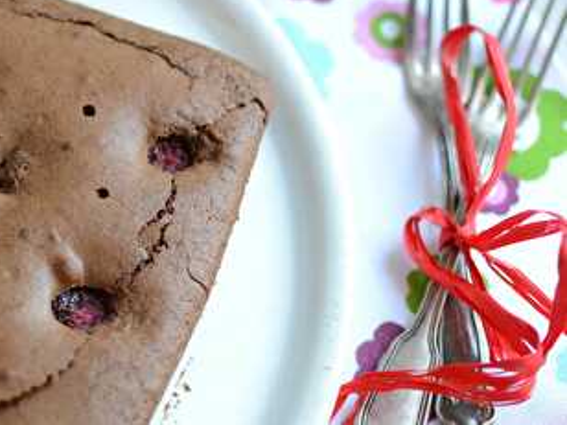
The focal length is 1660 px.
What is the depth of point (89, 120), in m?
0.405
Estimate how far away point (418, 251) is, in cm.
44.5
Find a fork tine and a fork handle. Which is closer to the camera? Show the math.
Fork tine: pixel (514, 37), depth: about 48.7 cm
Fork handle: pixel (409, 359), depth: about 43.2 cm
Depths: 43.2 < 48.7
Closer: fork handle
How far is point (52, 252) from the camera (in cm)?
38.9
